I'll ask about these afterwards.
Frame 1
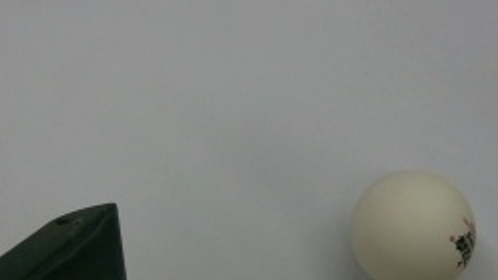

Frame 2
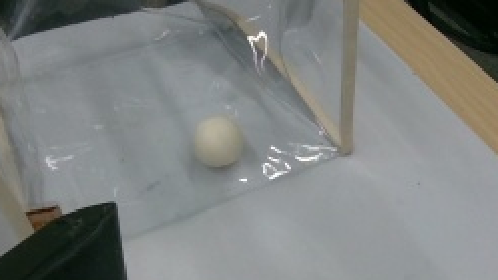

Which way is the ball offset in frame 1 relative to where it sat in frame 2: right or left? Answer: right
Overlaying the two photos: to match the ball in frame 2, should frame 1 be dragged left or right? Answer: left
